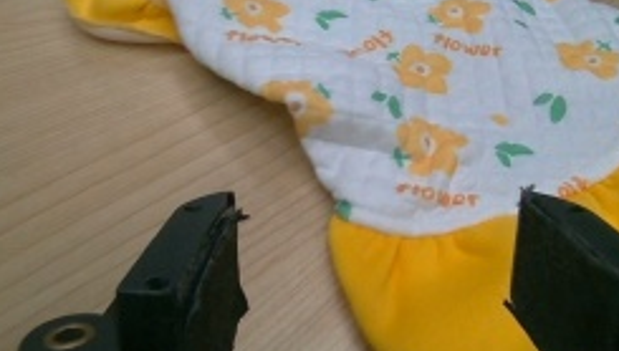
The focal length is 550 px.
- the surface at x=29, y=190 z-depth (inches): 7.7
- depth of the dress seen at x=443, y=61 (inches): 9.5
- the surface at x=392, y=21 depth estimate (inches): 10.0
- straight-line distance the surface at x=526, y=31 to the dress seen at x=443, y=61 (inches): 1.8
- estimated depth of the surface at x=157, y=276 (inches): 2.9
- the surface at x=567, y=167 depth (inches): 8.1
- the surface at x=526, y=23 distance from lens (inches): 10.1
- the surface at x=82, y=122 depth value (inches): 8.6
